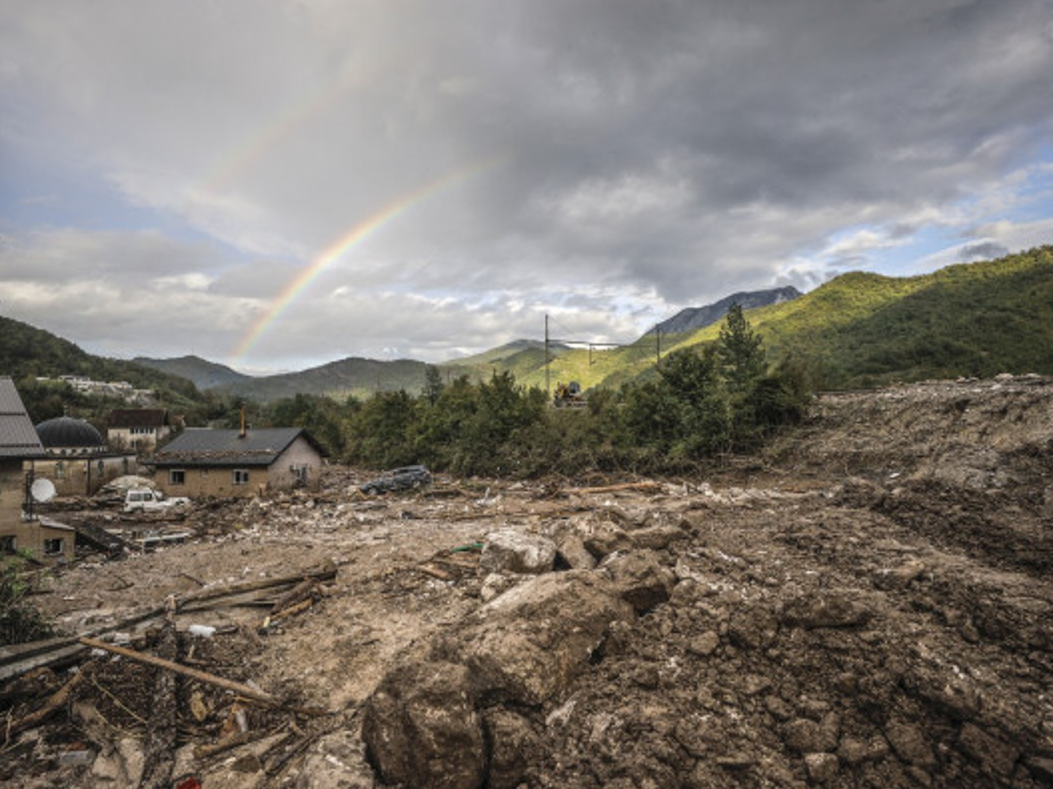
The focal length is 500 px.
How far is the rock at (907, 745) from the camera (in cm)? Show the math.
Edge pixels: (895, 721), (924, 768)
True size ≈ 35.5 cm
Size in the image = √((924 - 895)² + (768 - 721)²) = 55 px
Depth = focal length · true size / size in the image = 500 · 35.5 / 55 = 322.7 cm
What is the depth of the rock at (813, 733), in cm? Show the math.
Edge pixels: (782, 733), (838, 733)
True size ≈ 38.2 cm
Size in the image = 838 - 782 = 56 px
Depth = focal length · true size / size in the image = 500 · 38.2 / 56 = 341.1 cm
